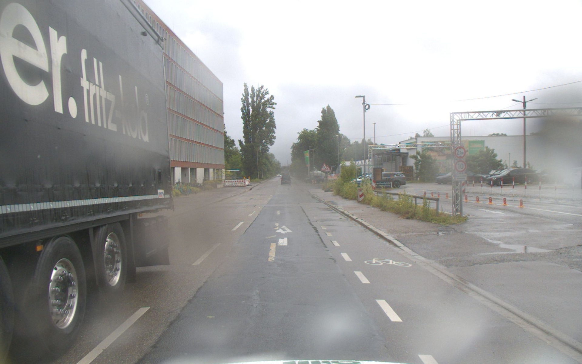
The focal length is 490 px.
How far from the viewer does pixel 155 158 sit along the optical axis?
6.51m

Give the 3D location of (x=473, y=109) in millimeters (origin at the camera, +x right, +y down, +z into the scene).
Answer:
(5987, -2228, 16475)

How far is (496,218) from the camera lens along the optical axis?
16.3 meters

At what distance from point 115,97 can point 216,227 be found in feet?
31.6

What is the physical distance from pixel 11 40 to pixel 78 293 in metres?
2.27

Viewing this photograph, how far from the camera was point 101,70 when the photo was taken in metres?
5.16

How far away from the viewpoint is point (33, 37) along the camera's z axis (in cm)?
374

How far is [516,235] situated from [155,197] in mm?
8787

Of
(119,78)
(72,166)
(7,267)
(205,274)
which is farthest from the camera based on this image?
(205,274)

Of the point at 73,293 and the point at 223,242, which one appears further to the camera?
the point at 223,242

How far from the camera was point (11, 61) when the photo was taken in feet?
11.4

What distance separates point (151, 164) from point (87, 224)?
165 cm

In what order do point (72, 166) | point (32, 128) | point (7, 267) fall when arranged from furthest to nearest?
point (72, 166), point (32, 128), point (7, 267)

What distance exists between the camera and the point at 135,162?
6.08 meters

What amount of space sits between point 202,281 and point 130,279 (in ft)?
3.82

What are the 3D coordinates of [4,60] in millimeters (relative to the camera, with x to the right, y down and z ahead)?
(-2035, -791, 3417)

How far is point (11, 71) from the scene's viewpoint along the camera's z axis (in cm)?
349

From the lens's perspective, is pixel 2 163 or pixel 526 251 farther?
pixel 526 251

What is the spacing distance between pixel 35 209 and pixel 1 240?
435 millimetres

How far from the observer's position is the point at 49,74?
403cm

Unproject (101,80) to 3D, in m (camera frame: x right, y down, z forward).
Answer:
(-2.12, -1.02, 5.33)

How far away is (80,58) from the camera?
475 cm

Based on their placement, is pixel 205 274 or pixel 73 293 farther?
pixel 205 274
